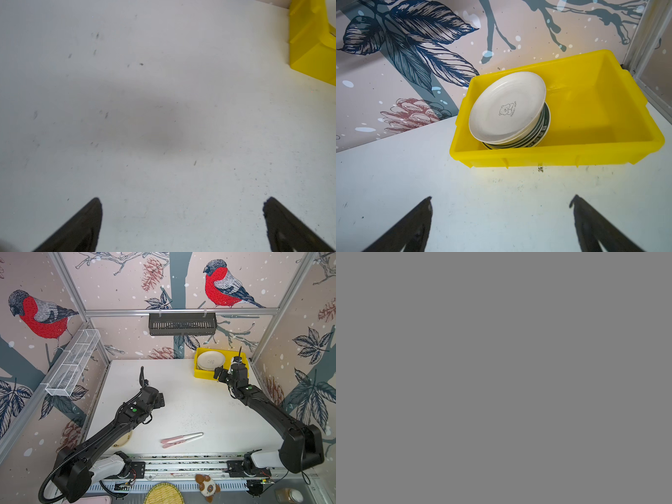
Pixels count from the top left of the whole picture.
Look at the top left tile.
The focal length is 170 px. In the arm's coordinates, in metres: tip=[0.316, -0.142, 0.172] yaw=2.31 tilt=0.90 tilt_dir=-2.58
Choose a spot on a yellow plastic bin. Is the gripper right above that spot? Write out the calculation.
Yellow plastic bin: at (329, 69)
Where the gripper would land: (156, 196)
Error right in the image ≈ 0.353 m
Error up in the image ≈ 0.224 m
Image right, in the arm's axes = (cos(yaw), sin(yaw)) = (cos(2.31), sin(2.31)) = (-0.674, 0.739)
Image up, in the arm's axes = (-sin(yaw), cos(yaw)) = (-0.739, -0.674)
Move = error right × image right + error up × image up = 0.353 × (-0.674, 0.739) + 0.224 × (-0.739, -0.674) = (-0.403, 0.110) m
New position = tip + move = (0.316, -0.142) + (-0.403, 0.110) = (-0.087, -0.032) m
Distance to move = √((-0.403)² + 0.110²) = 0.418 m
Lined up (within 0.02 m)? 0.418 ≥ 0.02, so no
